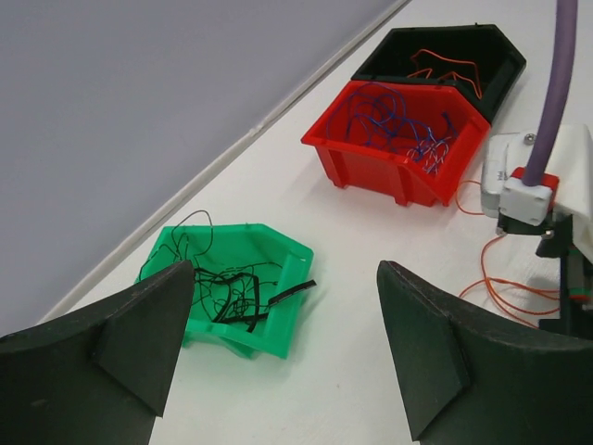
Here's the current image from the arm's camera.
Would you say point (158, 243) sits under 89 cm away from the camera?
yes

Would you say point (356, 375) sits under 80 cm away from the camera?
yes

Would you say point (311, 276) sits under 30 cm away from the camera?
no

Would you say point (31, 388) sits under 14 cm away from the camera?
yes

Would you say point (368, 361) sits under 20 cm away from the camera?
no

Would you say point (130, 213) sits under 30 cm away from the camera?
no

